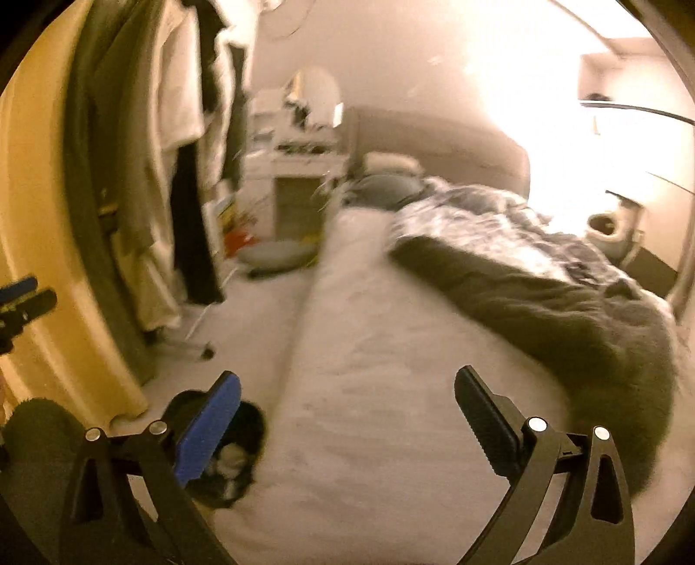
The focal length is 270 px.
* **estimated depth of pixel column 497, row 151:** 160.9 cm
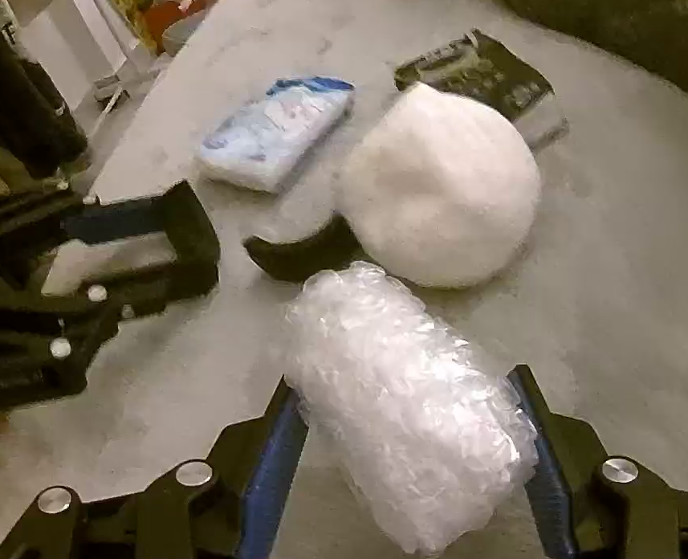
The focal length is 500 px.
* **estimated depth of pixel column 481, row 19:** 25.6 cm
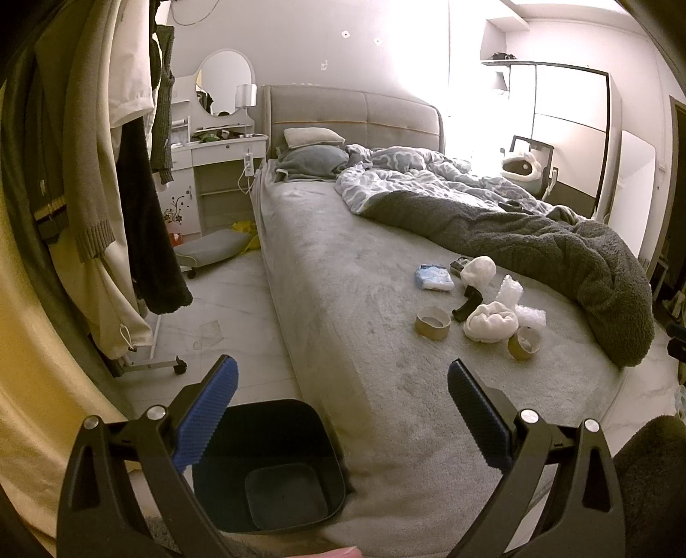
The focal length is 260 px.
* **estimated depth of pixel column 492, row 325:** 28.4 cm
